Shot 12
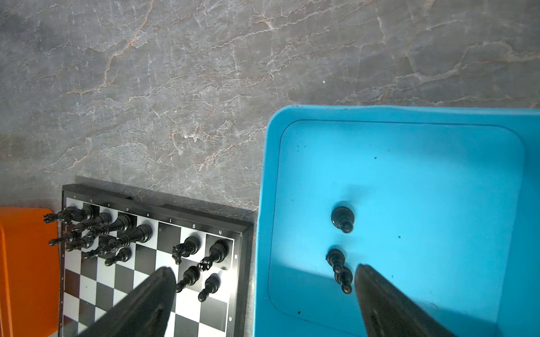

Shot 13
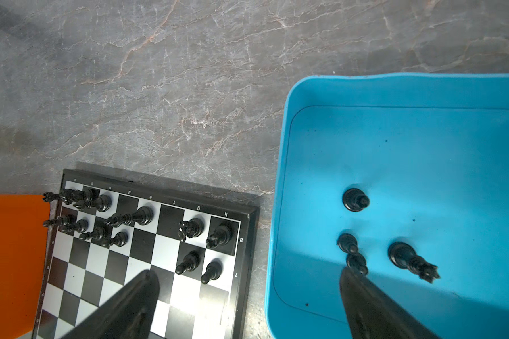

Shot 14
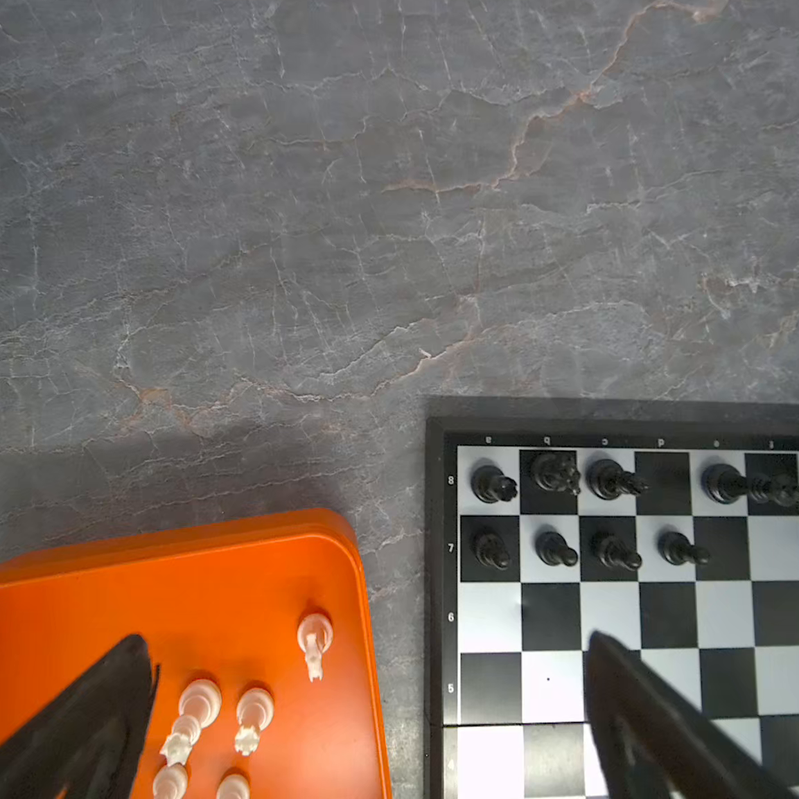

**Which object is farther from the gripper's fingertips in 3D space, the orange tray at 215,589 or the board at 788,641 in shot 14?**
the board

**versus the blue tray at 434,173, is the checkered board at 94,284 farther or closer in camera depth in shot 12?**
farther

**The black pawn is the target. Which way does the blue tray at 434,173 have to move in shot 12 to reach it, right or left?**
left

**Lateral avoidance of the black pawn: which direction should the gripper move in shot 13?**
right

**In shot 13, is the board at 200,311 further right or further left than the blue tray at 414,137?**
left

